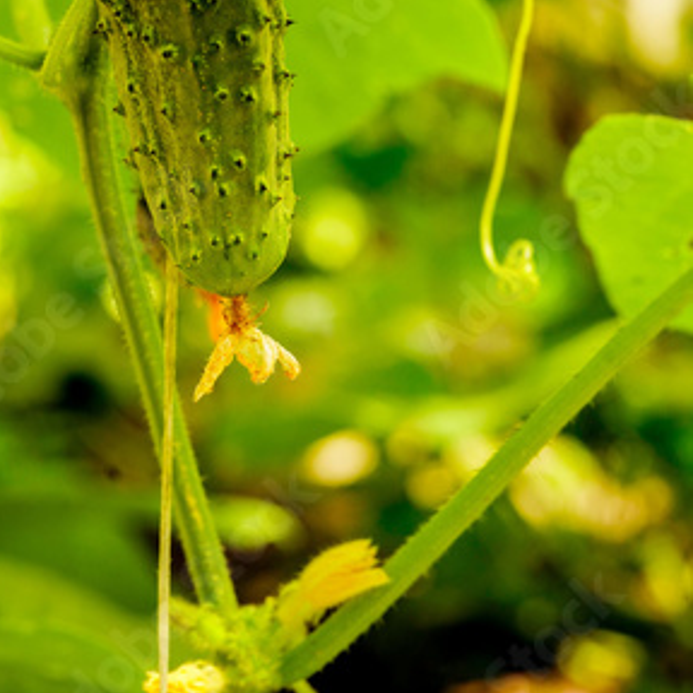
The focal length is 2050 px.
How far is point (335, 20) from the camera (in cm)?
51.2
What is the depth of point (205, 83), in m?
0.311
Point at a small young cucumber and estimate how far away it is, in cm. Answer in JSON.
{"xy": [198, 27], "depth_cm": 31.0}
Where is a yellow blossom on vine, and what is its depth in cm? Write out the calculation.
Location: (330, 583)
Opposite edges: (280, 617), (376, 549)
Size in the image = sqrt((376 - 280)^2 + (617 - 549)^2) = 118 px
Real size ≈ 2.0 cm
Distance from the camera = focal length * real size / size in the image = 2050 * 2.0 / 118 = 34.7 cm
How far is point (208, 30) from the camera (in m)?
0.310
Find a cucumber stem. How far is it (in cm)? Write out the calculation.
Location: (131, 277)
Opposite edges: (73, 3), (227, 614)
Size in the image = sqrt((227 - 73)^2 + (614 - 3)^2) = 630 px
Real size ≈ 10.9 cm
Distance from the camera = focal length * real size / size in the image = 2050 * 10.9 / 630 = 35.5 cm
